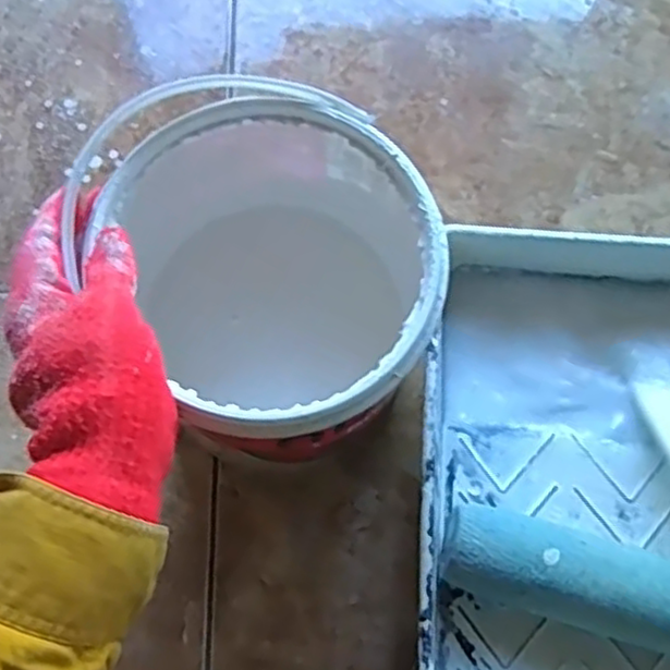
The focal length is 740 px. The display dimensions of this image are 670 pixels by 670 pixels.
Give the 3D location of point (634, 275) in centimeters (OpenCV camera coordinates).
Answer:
(20.9, -4.2, 52.7)

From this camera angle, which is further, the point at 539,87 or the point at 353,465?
the point at 539,87

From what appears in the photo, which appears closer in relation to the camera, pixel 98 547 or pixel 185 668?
pixel 98 547

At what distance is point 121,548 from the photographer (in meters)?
0.306

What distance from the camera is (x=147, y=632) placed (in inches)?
19.34

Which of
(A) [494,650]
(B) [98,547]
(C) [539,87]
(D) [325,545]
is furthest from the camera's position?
(C) [539,87]

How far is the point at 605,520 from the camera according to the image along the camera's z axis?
492mm

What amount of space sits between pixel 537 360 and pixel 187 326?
0.806 ft

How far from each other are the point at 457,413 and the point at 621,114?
29.5cm

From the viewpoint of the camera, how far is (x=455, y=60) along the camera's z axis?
627 millimetres

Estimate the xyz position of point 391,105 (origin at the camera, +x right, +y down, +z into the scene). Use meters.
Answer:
(0.046, -0.187, 0.613)

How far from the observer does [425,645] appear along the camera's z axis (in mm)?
426

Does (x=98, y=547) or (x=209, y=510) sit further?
(x=209, y=510)

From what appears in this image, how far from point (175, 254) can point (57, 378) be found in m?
0.186

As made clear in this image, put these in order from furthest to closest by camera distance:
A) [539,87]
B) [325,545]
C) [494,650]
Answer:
[539,87] > [325,545] > [494,650]

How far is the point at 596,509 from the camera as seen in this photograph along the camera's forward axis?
49.4cm

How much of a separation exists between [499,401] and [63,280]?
0.304 metres

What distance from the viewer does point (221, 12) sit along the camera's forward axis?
2.097 feet

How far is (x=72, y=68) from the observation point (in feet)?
2.018

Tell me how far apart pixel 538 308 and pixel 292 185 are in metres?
0.203

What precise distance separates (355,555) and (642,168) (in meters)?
0.376

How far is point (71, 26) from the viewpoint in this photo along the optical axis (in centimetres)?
63.0

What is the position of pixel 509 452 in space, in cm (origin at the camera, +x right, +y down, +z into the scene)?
(11.8, 8.0, 50.6)
